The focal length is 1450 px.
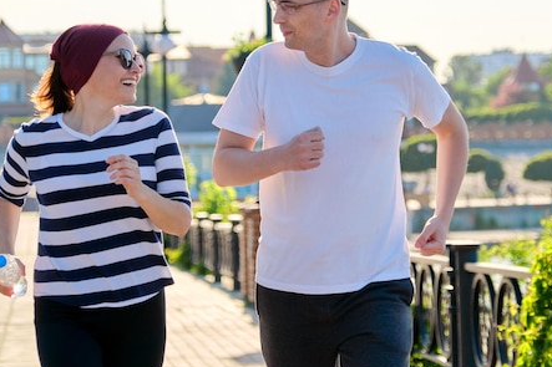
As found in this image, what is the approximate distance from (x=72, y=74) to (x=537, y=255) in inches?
115

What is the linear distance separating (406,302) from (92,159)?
3.26 ft

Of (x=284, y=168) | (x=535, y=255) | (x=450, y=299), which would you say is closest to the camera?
(x=284, y=168)

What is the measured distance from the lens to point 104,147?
416 centimetres

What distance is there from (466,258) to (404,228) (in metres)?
4.05

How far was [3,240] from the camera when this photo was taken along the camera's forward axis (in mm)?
4387

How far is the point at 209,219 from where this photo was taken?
22.4 meters

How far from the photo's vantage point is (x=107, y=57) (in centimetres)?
425

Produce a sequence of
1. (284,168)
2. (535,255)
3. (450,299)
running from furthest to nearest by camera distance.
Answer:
(450,299) → (535,255) → (284,168)

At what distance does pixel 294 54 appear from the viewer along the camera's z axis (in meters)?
4.20

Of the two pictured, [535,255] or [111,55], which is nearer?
[111,55]

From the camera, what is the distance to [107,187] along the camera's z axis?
410 cm

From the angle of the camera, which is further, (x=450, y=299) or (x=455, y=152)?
(x=450, y=299)

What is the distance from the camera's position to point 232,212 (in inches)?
970

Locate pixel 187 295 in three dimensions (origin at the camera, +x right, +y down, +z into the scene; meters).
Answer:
(-1.07, 1.36, 17.53)

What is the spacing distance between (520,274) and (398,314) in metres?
3.05

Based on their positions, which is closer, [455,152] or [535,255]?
[455,152]

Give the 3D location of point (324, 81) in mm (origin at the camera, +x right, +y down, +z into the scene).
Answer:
(139, -292, 4134)

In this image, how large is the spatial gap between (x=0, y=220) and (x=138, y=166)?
1.92ft

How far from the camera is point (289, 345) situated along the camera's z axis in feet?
13.6

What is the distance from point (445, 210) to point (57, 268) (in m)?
1.18

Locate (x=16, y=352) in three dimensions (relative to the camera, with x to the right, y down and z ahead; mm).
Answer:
(-1995, 1305, 11106)

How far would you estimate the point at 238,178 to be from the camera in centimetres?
408
